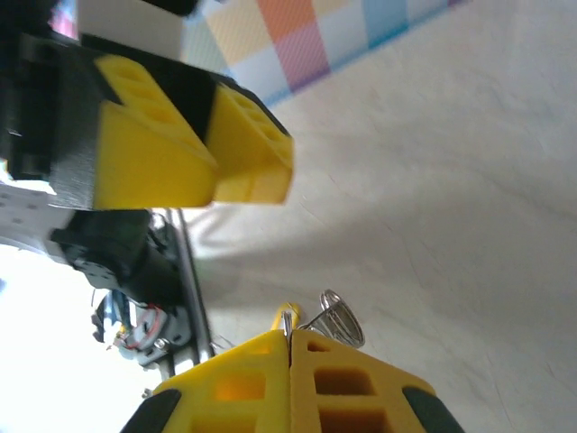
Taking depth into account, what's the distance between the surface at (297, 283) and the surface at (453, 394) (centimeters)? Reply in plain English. In the real scene, the surface at (297, 283) and the surface at (453, 394) are separated by 18 centimeters, point to point.
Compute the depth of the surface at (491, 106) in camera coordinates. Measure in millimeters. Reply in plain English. In this image, the depth of the surface at (491, 106) is roughly 452 millimeters.
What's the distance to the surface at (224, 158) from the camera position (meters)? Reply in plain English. The camera is separated from the surface at (224, 158) by 0.16 meters.
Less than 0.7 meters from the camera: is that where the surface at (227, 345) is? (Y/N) Y
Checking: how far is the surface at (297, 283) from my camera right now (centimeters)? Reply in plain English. The distance from the camera to the surface at (297, 283) is 39 centimeters.
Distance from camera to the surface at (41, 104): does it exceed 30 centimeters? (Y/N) N
